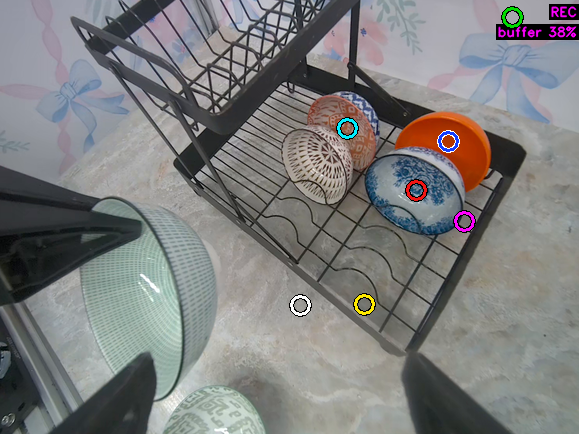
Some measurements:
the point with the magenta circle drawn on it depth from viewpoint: 0.376 metres
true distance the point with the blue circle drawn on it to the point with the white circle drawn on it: 0.278 metres
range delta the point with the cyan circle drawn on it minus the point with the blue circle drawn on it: 0.086 metres
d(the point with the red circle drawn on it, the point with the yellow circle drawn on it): 0.163 metres
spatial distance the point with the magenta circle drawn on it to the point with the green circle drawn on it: 0.264 metres
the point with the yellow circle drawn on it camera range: 0.347 metres
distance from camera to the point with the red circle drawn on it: 0.370 metres
